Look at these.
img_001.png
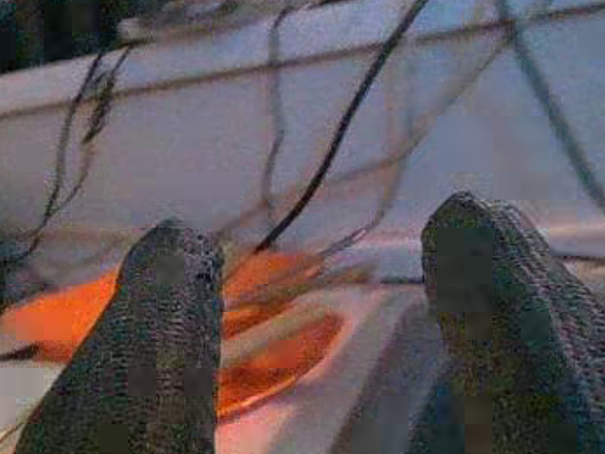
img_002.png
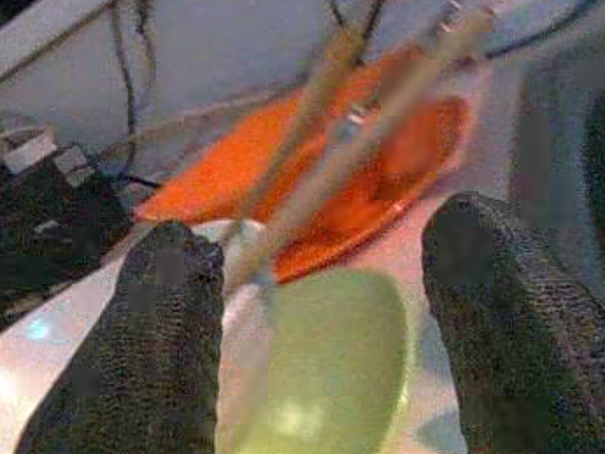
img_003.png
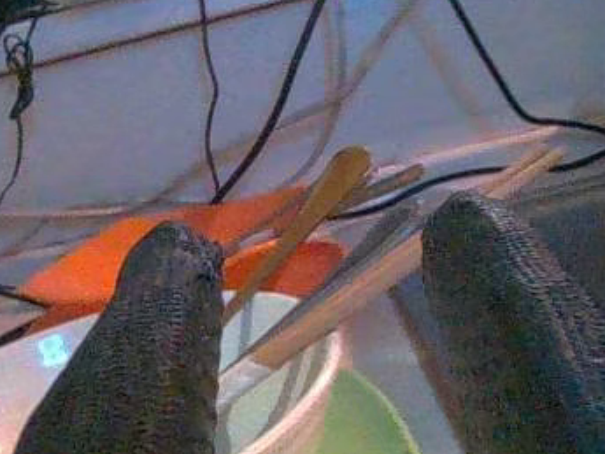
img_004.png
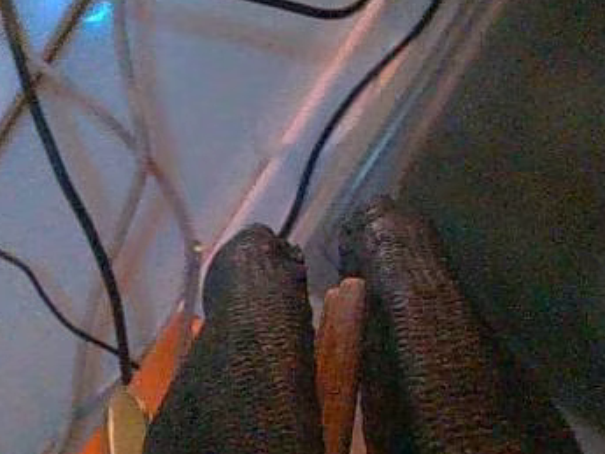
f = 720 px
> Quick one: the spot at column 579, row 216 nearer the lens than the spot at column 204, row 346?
No
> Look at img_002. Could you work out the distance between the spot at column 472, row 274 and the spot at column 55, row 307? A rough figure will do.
10 in
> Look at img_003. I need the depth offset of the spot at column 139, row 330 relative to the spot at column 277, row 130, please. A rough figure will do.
-20 in
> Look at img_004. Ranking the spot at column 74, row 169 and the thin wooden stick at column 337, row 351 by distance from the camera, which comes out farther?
The spot at column 74, row 169
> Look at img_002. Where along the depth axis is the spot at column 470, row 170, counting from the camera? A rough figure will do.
15 in
